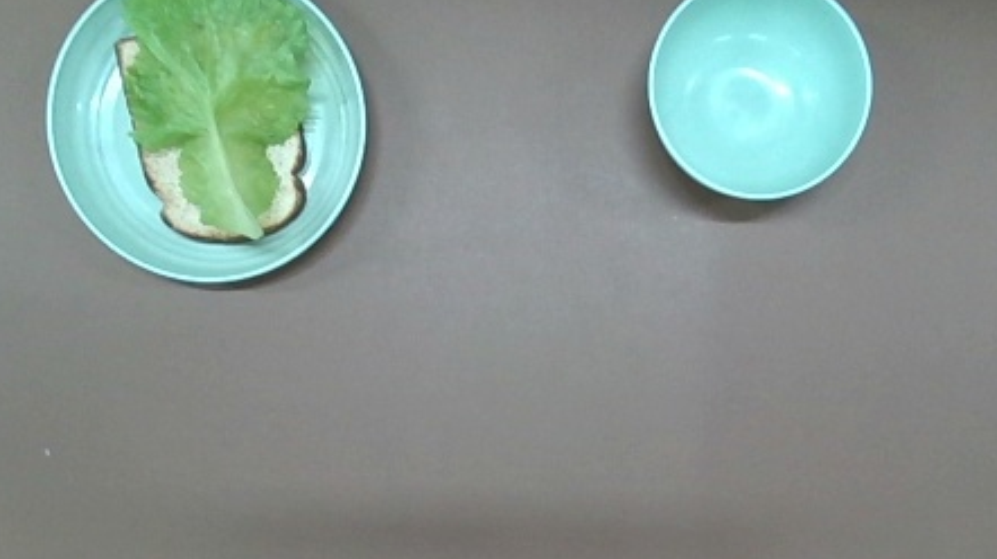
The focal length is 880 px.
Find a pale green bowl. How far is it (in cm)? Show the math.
Pixel: (761, 73)
Endpoints: (648, 85), (871, 85)
Apparent span = 871 - 648 = 223 px
True span ≈ 13.7 cm
Distance = focal length * true span / apparent span = 880 * 13.7 / 223 = 54.1 cm
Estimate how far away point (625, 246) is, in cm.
57.5
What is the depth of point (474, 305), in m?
0.575
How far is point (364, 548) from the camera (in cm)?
58.2
